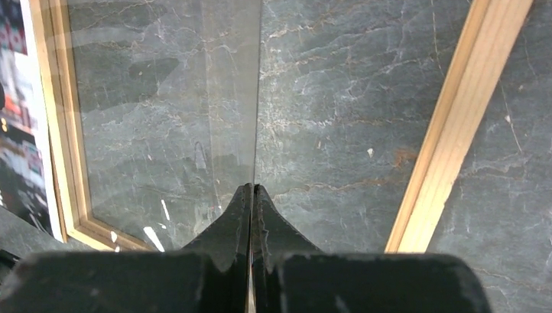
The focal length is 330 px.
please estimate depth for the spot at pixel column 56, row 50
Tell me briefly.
28.1 cm.
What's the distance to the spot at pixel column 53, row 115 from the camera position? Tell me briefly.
I'd estimate 31.6 cm.
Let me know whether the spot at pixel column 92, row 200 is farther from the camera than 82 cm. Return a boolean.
false
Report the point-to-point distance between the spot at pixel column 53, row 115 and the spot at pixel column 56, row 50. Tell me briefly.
I get 6.9 cm.
